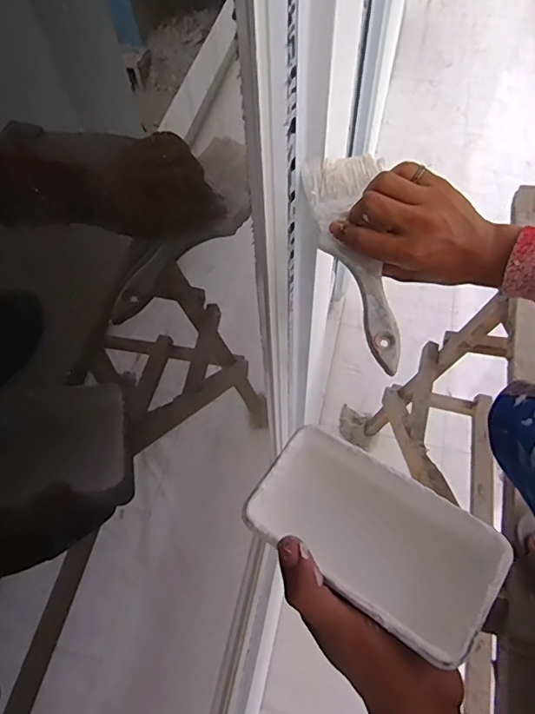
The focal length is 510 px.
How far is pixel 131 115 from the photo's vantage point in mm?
2071

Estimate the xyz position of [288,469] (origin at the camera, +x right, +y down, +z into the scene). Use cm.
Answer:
(1.4, 7.3, 33.0)

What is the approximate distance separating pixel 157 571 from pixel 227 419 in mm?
721

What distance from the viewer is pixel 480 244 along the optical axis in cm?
42.5

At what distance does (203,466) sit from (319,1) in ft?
7.328

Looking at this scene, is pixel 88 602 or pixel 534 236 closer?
pixel 534 236

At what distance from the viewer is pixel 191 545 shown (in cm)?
227.2

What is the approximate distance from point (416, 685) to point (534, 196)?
975mm

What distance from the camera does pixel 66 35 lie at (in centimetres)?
180.0

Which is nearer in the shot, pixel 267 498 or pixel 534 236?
pixel 267 498

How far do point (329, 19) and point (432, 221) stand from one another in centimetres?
16.5

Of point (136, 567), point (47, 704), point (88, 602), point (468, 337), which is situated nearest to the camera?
point (468, 337)

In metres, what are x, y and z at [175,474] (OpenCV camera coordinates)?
(-0.431, 0.548, 2.373)

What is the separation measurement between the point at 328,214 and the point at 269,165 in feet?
0.354

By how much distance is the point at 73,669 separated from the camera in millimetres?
1714

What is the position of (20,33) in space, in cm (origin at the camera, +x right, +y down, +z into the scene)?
(-84.8, -111.0, 174.8)

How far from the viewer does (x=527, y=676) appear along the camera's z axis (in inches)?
24.19

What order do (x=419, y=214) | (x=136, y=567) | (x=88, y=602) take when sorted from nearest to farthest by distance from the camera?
(x=419, y=214), (x=88, y=602), (x=136, y=567)

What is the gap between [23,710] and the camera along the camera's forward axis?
3.868 ft

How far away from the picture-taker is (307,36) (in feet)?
1.194

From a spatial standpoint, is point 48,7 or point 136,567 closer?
point 48,7

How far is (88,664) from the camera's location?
1.759 metres

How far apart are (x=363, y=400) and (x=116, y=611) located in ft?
4.194
